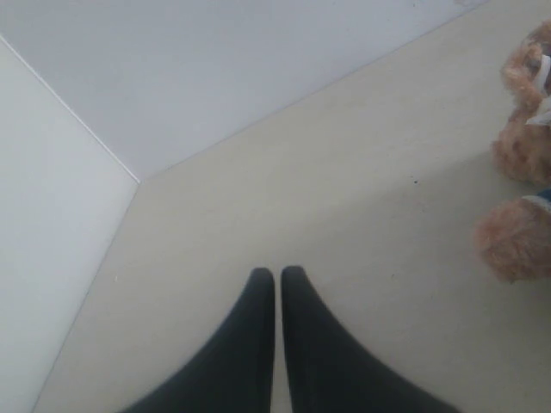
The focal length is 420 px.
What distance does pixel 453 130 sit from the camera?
0.40 metres

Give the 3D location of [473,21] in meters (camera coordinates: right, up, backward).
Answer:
(0.249, 0.207, -0.533)

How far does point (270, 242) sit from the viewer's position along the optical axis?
1.355 feet

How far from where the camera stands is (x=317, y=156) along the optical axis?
486 millimetres

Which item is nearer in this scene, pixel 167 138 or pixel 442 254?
pixel 442 254

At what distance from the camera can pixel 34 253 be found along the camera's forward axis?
1.645 feet

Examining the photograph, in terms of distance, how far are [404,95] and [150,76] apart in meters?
0.34

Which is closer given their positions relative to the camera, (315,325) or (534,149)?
(315,325)

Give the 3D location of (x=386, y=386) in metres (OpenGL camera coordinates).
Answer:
(0.017, -0.030, -0.064)

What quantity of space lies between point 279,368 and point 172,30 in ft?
1.72

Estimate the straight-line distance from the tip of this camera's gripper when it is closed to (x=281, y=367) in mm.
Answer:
21

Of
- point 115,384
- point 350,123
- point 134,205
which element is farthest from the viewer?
point 134,205

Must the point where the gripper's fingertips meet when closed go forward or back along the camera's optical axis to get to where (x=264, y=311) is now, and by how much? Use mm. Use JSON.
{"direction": "back", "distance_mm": 29}

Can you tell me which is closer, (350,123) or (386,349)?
(386,349)

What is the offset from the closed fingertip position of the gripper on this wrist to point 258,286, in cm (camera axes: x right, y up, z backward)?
(-0.5, 0.7, 1.6)

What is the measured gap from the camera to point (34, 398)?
0.44 meters

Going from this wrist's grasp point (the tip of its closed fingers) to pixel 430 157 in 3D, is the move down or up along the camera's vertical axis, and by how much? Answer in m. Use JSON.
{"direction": "up", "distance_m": 0.059}

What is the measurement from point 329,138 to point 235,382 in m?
0.45

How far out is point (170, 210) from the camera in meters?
0.57

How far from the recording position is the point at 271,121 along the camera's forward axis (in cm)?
62.2

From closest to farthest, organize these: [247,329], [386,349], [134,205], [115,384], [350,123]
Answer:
[247,329]
[386,349]
[115,384]
[350,123]
[134,205]

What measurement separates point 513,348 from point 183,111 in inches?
20.03

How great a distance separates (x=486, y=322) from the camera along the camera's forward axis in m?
0.26

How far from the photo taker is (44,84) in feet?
1.97

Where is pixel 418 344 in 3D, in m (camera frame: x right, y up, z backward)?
(0.090, -0.098, -0.266)

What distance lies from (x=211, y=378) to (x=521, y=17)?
21.77 inches

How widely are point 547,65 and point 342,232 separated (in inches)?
7.57
